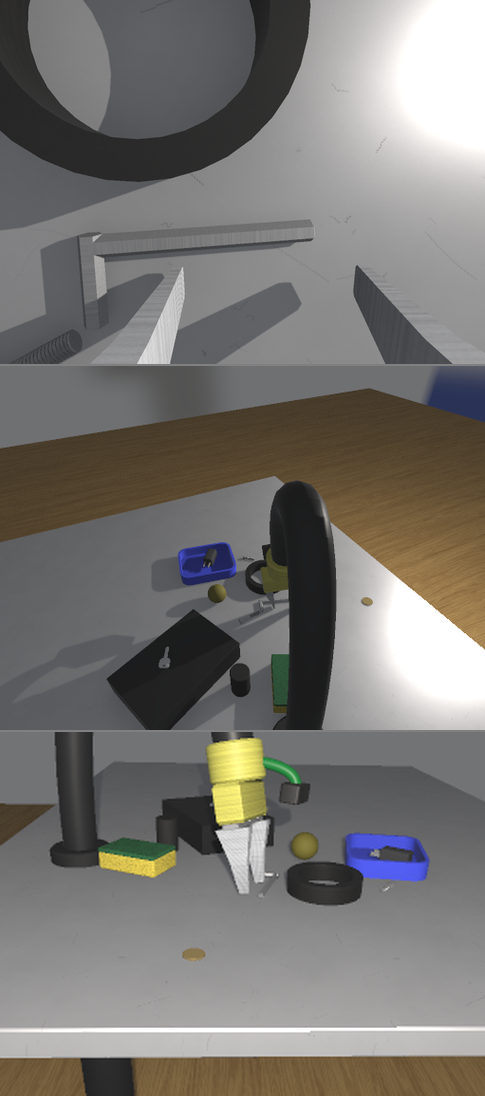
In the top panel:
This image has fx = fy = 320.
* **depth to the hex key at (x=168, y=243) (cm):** 10.7
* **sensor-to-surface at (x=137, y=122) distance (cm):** 11.0
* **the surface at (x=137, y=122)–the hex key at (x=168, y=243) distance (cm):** 4.4
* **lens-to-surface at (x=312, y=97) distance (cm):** 11.8
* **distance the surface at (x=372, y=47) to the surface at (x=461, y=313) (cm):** 11.4
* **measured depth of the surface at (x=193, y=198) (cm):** 11.5
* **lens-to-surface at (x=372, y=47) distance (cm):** 12.0
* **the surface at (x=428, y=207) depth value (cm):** 12.7
